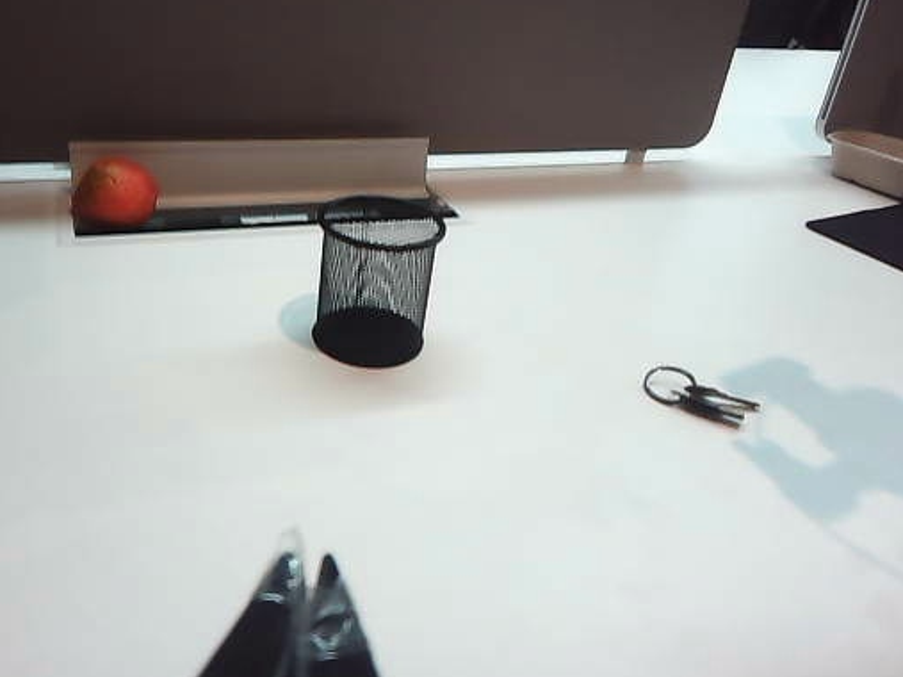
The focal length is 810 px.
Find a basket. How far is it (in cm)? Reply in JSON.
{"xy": [380, 282], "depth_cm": 54.7}
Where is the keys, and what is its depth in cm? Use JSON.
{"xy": [697, 396], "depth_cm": 57.2}
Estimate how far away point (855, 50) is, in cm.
105.9
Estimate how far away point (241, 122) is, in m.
0.837
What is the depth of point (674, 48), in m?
0.979
